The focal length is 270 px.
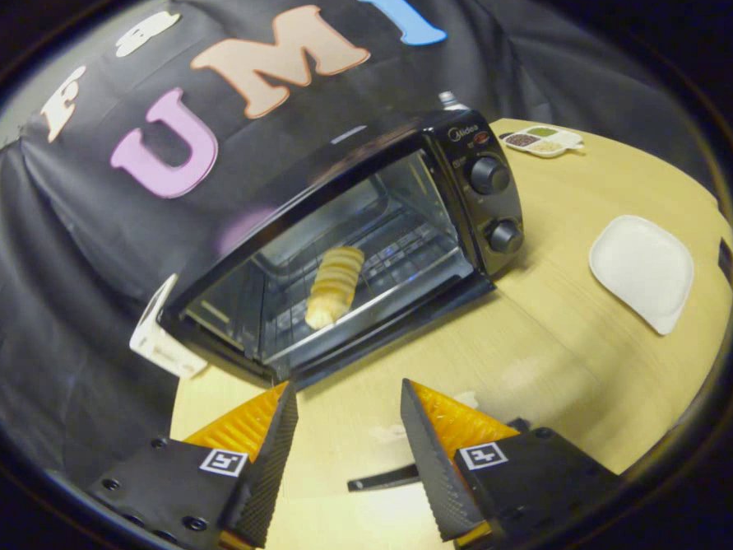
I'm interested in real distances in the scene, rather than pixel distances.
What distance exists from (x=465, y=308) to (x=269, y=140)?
0.600m

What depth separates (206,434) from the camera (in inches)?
2.85

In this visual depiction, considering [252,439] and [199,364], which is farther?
[199,364]

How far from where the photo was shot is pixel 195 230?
2.089 feet

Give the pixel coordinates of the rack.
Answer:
(392, 261)

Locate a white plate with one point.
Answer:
(642, 269)

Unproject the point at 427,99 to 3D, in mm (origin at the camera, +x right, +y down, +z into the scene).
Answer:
(170, -532, 554)

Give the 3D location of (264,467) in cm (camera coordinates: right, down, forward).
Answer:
(-3.2, 7.1, 6.1)

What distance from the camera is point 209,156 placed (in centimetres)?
52.5

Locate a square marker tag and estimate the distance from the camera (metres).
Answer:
[224, 461], 0.053 metres

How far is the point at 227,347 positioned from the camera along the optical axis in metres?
0.223

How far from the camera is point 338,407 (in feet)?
0.821

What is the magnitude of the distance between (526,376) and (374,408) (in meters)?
0.147

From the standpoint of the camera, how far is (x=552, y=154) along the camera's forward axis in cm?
36.1

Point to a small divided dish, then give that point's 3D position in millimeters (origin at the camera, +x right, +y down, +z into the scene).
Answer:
[544,142], at (366, -310, 391)

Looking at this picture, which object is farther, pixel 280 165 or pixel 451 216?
pixel 280 165

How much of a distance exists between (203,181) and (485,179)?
0.663m

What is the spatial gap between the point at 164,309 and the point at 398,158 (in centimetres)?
23.0

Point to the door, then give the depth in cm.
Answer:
(342, 265), 26.4 cm

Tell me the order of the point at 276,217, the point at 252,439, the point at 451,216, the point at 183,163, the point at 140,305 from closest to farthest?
the point at 252,439, the point at 276,217, the point at 451,216, the point at 183,163, the point at 140,305

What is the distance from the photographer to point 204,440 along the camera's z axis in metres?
0.067

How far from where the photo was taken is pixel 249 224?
19.0cm
